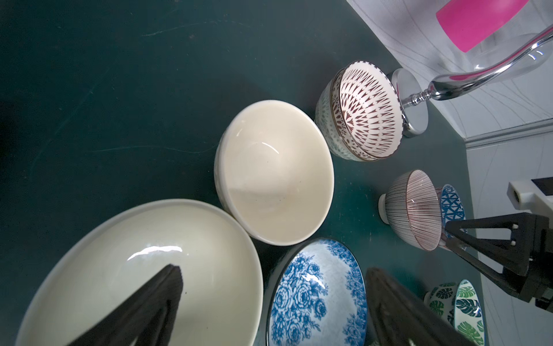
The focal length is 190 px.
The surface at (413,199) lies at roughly 303 mm from the camera.
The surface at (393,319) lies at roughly 79 mm from the camera.
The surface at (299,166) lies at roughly 212 mm from the camera.
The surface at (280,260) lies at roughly 168 mm from the camera.
